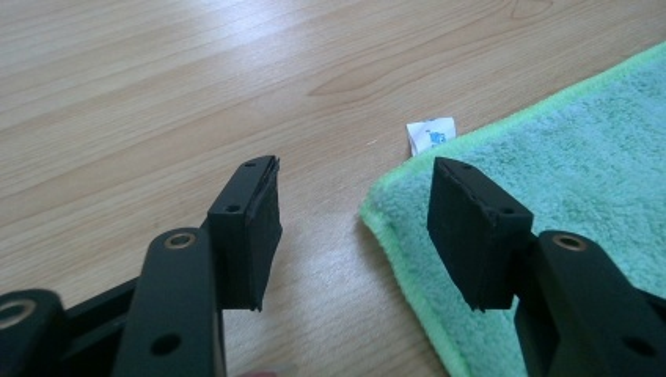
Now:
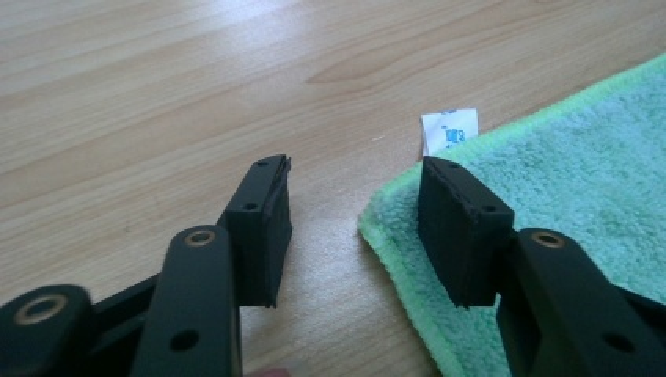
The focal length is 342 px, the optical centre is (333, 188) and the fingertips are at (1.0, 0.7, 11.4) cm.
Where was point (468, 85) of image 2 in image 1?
[451, 94]
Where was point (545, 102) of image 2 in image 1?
[519, 107]
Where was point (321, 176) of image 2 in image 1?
[323, 176]
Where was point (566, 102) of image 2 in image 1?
[536, 107]
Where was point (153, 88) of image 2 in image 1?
[173, 103]
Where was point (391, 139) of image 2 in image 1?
[384, 142]
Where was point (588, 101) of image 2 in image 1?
[555, 105]
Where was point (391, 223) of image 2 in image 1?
[389, 211]
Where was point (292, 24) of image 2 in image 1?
[294, 43]
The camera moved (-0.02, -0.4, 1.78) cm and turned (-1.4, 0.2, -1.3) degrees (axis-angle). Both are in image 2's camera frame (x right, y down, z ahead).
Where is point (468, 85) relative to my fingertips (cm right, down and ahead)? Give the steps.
In image 1: (451, 94)
Lens distortion: small
Without the rotation = (451, 94) rotated by (1.4, -0.2, 1.3) degrees = (453, 88)
Shift in x = 453 - 468 = -15 px
Pixels from centre = 453 - 333 = 120 px
Depth = (focal length * move right - pixels from centre * move ahead) / shift = (342 * (-0.02) - 120 * 1.78) / (-15) = (-6.84 - 213.6) / (-15) = -220.44 / (-15) = 14.7 cm
Right of the camera = (x - centre x) * depth / focal length = (468 - 333) * 14.7 / 342 = 5.8 cm
Down from the camera = (y - centre y) * depth / focal length = (85 - 188) * 14.7 / 342 = -4.4 cm
Offset = (right, down, depth) - fingertips = (5.8, -4.4, 14.7) - (1.0, 0.7, 11.4) = (4.8, -5.1, 3.3) cm
Would the fingertips close on that exact spot? no
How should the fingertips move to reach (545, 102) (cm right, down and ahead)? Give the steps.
In image 1: (519, 107)
Lens distortion: small
Without the rotation = (519, 107) rotated by (1.4, -0.2, 1.3) degrees = (520, 103)
Shift in x = 520 - 545 = -25 px
Pixels from centre = 520 - 333 = 187 px
Depth = (focal length * move right - pixels from centre * move ahead) / shift = (342 * (-0.02) - 187 * 1.78) / (-25) = (-6.84 - 332.86) / (-25) = -339.7 / (-25) = 13.6 cm
Right of the camera = (x - centre x) * depth / focal length = (545 - 333) * 13.6 / 342 = 8.4 cm
Down from the camera = (y - centre y) * depth / focal length = (102 - 188) * 13.6 / 342 = -3.4 cm
Offset = (right, down, depth) - fingertips = (8.4, -3.4, 13.6) - (1.0, 0.7, 11.4) = (7.4, -4.1, 2.2) cm
Would the fingertips close on that exact spot? no
